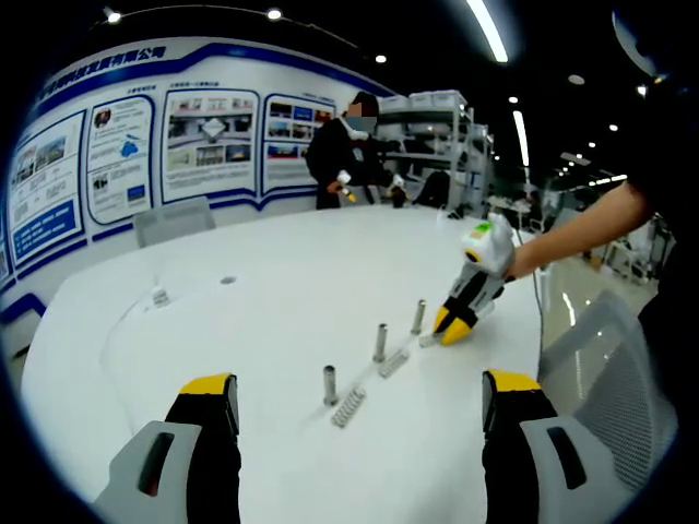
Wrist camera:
> If I'm looking through this camera, how far away is the spot at 228,174?
1.82 metres.
> Of the two, the spot at 230,176 and the spot at 476,195, which one is farther back?
The spot at 476,195.
> Checking: how far is the spot at 360,435 from the spot at 228,174?
2.28 metres.
> Give the depth of the spot at 360,435 relative to the camera.
0.19 metres.
> At what distance from the camera does the spot at 494,428 appear?
0.06 metres.
